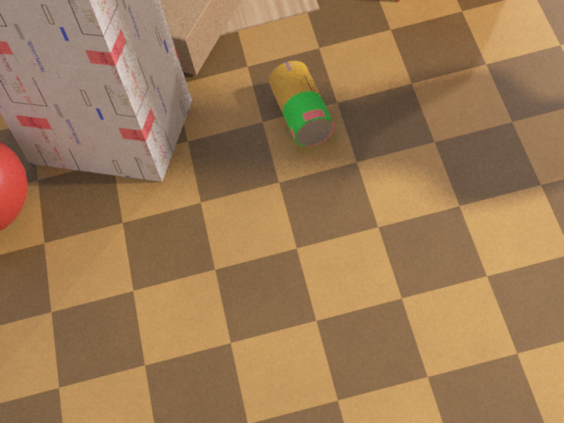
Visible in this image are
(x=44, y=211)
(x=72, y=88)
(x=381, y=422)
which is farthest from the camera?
(x=44, y=211)

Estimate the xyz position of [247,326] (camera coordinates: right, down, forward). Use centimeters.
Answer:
(-1.9, 6.4, 57.3)

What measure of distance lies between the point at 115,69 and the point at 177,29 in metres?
0.12

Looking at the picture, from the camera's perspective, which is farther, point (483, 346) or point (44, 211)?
point (44, 211)

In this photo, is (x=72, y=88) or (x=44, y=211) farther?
(x=44, y=211)

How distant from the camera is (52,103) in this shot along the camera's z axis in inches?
23.33

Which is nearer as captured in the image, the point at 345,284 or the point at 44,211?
the point at 345,284

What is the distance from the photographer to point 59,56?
551mm

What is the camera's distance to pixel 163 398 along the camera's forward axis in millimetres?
556

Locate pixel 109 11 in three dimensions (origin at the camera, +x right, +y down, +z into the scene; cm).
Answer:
(-8.9, -10.3, 53.0)

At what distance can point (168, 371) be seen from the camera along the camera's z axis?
0.56 metres

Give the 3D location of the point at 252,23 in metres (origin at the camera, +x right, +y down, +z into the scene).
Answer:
(-0.020, -0.128, 0.698)

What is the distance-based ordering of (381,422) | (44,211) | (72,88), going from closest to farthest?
1. (381,422)
2. (72,88)
3. (44,211)

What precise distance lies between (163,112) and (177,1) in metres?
0.09

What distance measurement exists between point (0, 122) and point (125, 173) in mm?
105

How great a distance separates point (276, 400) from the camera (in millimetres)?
546

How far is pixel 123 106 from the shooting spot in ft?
1.89

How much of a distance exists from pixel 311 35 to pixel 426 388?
0.864 feet

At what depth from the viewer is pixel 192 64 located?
669 millimetres

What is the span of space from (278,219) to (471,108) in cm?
14.0

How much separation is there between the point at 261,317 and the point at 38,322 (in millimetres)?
130

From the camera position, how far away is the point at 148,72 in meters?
0.59

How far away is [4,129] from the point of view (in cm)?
67.8
